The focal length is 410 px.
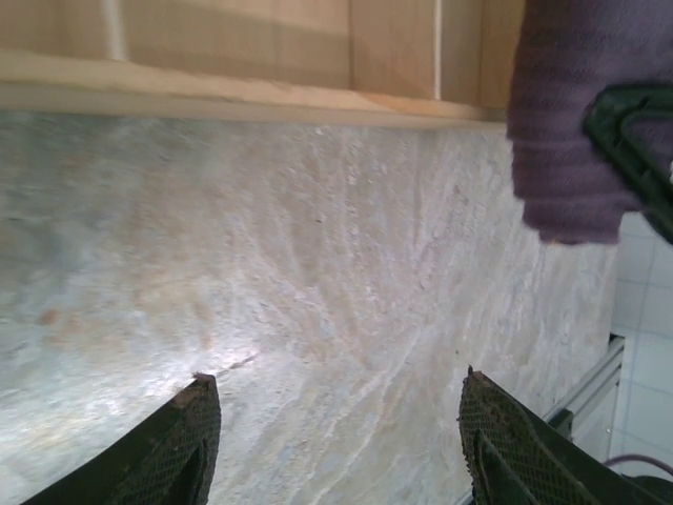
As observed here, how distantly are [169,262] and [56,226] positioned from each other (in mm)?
37

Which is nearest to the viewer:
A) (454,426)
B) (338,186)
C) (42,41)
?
(42,41)

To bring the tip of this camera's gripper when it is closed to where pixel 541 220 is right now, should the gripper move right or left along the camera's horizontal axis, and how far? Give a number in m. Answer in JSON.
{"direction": "right", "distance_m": 0.081}

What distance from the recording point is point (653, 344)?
57.8 centimetres

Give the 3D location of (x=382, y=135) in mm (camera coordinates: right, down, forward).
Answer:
(24, -61, 210)

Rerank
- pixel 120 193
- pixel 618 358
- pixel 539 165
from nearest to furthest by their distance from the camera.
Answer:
1. pixel 120 193
2. pixel 539 165
3. pixel 618 358

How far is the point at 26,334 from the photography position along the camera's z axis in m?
0.12

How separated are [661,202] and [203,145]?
167mm

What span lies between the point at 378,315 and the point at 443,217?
0.08m

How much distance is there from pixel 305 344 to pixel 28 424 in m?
0.11

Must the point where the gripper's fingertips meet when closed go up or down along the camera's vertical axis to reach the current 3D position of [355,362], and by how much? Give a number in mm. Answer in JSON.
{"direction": "down", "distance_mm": 25}

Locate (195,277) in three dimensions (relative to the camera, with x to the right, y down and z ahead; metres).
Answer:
(-0.053, 0.009, 0.156)

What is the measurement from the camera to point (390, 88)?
0.558 ft

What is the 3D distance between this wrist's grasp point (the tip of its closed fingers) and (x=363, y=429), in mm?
157

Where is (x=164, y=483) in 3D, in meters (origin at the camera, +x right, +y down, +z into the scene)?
(-0.028, 0.037, 0.067)

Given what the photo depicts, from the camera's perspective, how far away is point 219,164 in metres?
0.16

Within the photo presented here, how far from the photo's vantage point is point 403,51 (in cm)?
16.1

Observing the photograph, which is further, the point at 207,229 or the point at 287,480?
the point at 287,480

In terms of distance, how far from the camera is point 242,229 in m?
0.17

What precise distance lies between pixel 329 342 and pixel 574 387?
0.41 m

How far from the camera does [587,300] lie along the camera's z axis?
46.3cm

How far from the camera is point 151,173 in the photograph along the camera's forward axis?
0.460 ft

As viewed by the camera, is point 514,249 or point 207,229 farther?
point 514,249

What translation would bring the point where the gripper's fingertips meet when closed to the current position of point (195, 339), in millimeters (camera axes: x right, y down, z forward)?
(-56, 0, 65)

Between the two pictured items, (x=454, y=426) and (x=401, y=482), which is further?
(x=454, y=426)

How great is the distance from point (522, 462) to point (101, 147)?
0.14m

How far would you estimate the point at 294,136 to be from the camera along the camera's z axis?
176mm
